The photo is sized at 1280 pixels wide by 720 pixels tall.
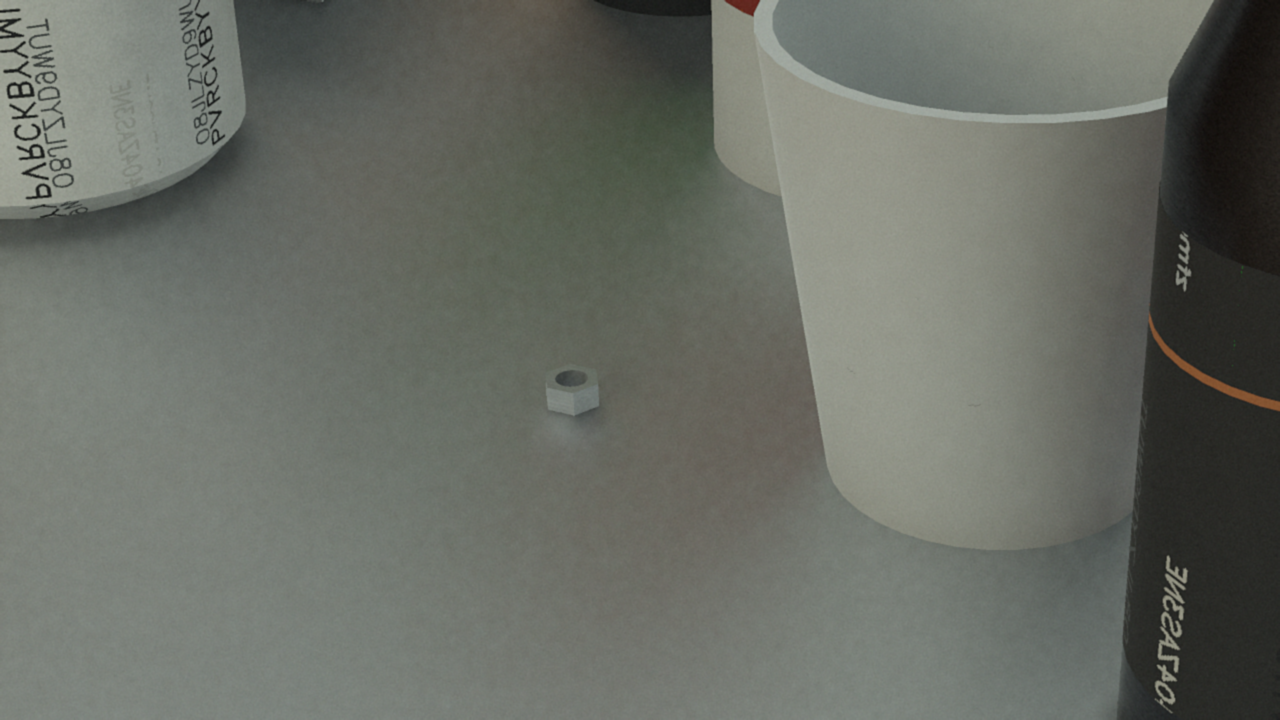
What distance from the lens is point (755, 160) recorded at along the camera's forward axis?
53.0cm

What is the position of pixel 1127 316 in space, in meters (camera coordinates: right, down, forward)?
(0.077, -0.007, 0.381)

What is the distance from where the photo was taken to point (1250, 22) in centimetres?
29.9

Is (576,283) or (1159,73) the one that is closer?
(1159,73)

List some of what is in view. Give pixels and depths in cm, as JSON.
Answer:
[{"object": "nut", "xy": [572, 389], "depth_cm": 44.8}]

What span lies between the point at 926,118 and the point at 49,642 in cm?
16.5

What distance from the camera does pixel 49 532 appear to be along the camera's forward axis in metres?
0.42

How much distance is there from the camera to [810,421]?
0.45m

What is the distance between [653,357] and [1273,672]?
0.17m

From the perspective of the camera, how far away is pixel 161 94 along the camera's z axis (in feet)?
1.72

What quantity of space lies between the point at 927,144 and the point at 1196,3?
7.3 centimetres

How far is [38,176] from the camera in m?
0.52

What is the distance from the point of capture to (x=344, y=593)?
1.319 feet

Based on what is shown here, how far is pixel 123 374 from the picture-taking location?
0.47m

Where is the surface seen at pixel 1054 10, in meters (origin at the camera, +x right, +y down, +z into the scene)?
(0.073, -0.062, 0.426)

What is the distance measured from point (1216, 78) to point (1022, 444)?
103 mm

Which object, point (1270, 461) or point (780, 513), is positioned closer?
point (1270, 461)

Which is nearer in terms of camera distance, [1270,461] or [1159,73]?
[1270,461]
